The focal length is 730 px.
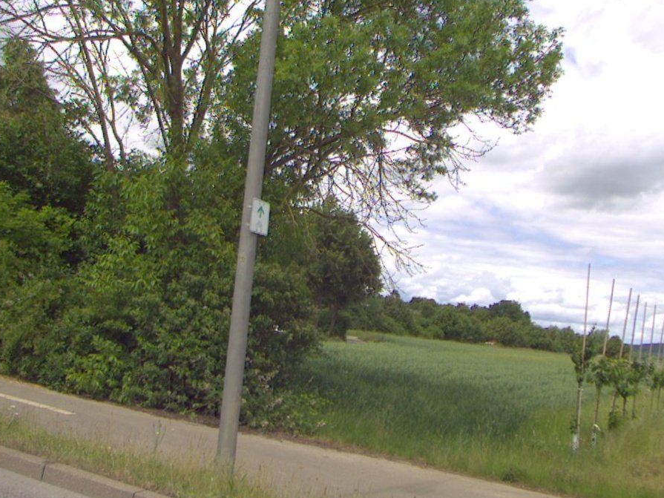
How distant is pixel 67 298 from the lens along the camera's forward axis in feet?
46.7

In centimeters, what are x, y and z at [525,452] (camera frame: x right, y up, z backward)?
(373, -379, -1406)

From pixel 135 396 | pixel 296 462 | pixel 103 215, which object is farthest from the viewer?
pixel 103 215

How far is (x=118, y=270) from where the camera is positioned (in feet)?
44.2

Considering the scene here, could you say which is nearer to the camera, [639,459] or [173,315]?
[173,315]

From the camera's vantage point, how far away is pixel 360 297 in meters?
65.8

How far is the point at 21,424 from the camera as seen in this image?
7879mm

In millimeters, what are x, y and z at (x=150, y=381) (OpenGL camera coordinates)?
(-3305, -2328, -13031)

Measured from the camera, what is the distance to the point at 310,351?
14.3 m

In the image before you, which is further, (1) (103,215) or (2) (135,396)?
(1) (103,215)

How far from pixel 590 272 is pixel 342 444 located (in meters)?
5.94

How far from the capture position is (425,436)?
48.2 ft

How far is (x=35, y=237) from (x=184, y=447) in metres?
7.30

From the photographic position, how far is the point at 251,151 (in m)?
6.93

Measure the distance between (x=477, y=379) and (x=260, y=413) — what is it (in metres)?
16.8

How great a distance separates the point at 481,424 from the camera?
1617 cm

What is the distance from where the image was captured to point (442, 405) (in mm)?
20018

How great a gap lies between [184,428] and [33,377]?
162 inches

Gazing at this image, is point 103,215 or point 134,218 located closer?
point 134,218

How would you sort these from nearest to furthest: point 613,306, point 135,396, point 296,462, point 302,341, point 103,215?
1. point 296,462
2. point 135,396
3. point 302,341
4. point 613,306
5. point 103,215

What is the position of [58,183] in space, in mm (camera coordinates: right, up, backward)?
(-6351, 1455, -16874)

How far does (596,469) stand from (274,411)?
578 centimetres

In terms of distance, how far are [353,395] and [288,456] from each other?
23.6 ft
